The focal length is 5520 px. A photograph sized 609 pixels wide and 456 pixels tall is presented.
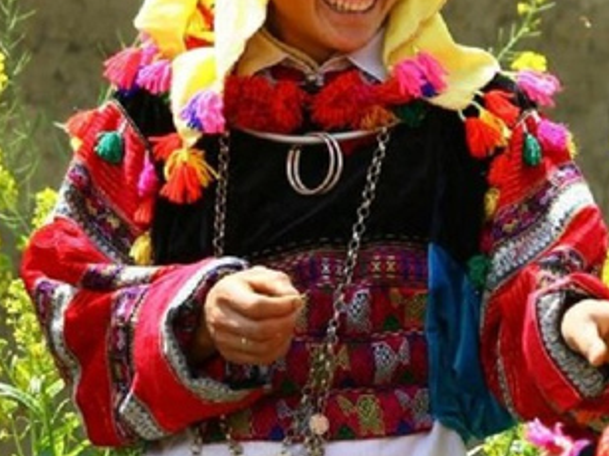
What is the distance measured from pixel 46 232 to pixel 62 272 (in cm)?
9

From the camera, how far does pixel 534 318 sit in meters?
7.65

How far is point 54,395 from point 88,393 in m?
2.21

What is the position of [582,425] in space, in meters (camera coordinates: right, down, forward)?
(0.39, 0.28, 7.71)

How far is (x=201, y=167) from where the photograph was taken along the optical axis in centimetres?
803

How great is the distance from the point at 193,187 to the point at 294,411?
36 centimetres

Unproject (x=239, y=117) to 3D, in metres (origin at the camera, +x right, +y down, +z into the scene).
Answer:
(-0.10, -0.16, 8.12)

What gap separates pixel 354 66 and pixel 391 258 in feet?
1.18

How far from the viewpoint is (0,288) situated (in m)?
11.6

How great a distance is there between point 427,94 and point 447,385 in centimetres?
47

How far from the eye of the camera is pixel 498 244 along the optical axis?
795 centimetres

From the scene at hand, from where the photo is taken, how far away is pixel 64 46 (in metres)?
12.7

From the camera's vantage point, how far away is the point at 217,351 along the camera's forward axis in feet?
25.7

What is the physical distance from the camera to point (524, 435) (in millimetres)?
8917

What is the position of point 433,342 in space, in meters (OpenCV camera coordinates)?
(0.18, 0.16, 7.90)

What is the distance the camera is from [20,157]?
12430mm

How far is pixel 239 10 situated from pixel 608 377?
36.4 inches

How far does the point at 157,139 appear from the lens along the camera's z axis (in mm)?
8187
